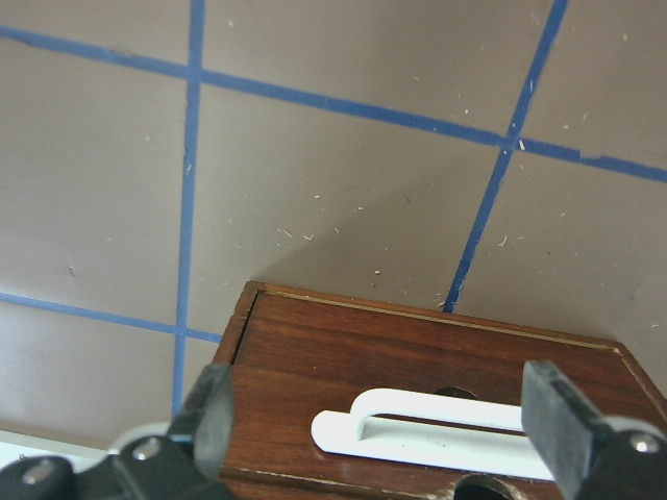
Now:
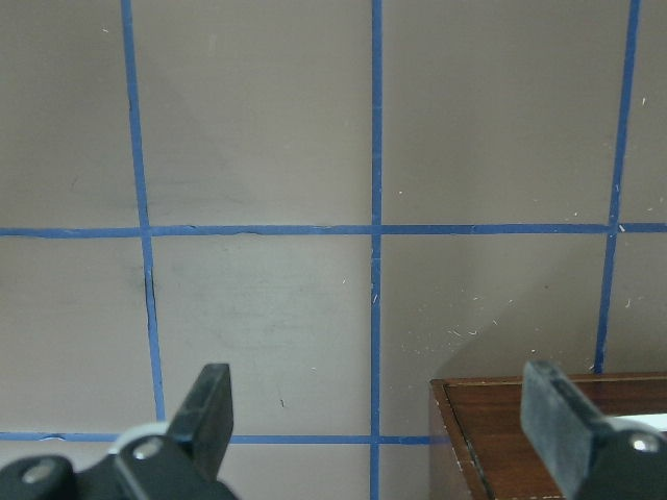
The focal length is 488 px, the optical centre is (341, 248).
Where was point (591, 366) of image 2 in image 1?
[441, 302]
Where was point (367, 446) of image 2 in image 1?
[171, 336]
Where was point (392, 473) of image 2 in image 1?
[196, 368]
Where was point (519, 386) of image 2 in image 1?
[347, 310]
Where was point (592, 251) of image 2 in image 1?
[476, 167]
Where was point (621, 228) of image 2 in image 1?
[521, 145]
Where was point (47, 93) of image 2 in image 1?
out of view
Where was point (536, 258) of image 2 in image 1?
[402, 161]
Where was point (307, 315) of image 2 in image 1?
[98, 171]
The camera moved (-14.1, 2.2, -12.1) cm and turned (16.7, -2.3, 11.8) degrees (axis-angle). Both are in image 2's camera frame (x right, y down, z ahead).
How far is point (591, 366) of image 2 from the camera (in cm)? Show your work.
Match in image 1: (441, 302)
Lens distortion: small
With the camera's turn undone = (441, 302) rotated by (-16.7, 2.3, -11.8) degrees = (495, 429)
Shift in x = 495 - 591 = -96 px
Pixels from centre = 495 - 341 = 154 px
Depth = (focal length * move right - pixels from centre * move ahead) / shift = (488 * (-14.1) - 154 * (-12.1)) / (-96) = (-6880.8 - (-1863.4)) / (-96) = -5017.4 / (-96) = 52.3 cm
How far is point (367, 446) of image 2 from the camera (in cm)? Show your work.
Match in image 1: (171, 336)
Lens distortion: small
With the camera's turn undone = (171, 336) rotated by (-16.7, 2.3, -11.8) degrees = (214, 529)
Shift in x = 214 - 367 = -153 px
Pixels from centre = 214 - 341 = -127 px
Depth = (focal length * move right - pixels from centre * move ahead) / shift = (488 * (-14.1) - (-127) * (-12.1)) / (-153) = (-6880.8 - 1536.7) / (-153) = -8417.5 / (-153) = 55.0 cm
